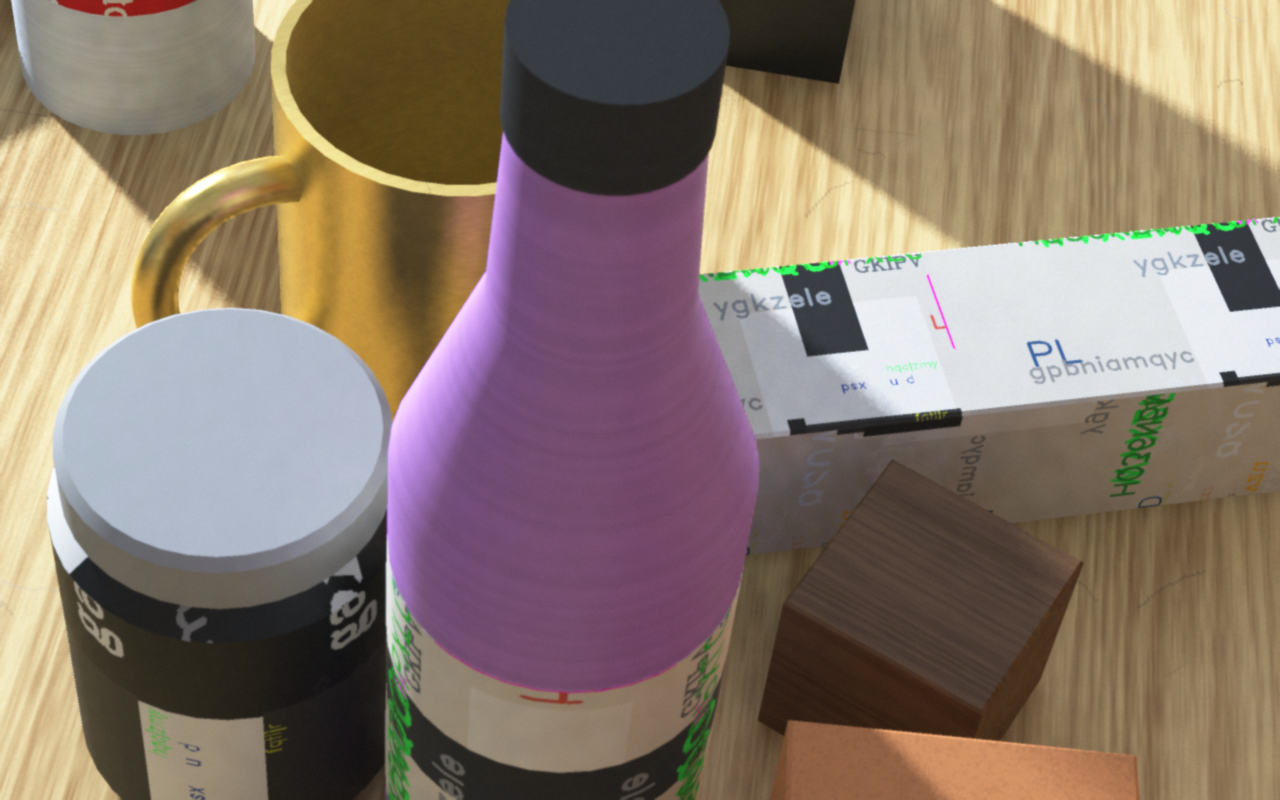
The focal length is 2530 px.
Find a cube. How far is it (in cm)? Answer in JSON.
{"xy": [919, 618], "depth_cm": 50.6}
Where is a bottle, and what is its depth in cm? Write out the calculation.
Position in the image: (575, 440)
Edge pixels: (404, 399), (740, 401)
Apparent size = √((740 − 404)² + (401 − 399)²) = 336 px
Actual size ≈ 5.3 cm
Depth = focal length × actual size / apparent size = 2530 × 5.3 / 336 = 39.9 cm
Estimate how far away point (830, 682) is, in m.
0.516
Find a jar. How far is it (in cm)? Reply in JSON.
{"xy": [226, 559], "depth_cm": 44.0}
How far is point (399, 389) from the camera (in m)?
0.553
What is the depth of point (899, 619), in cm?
50.6
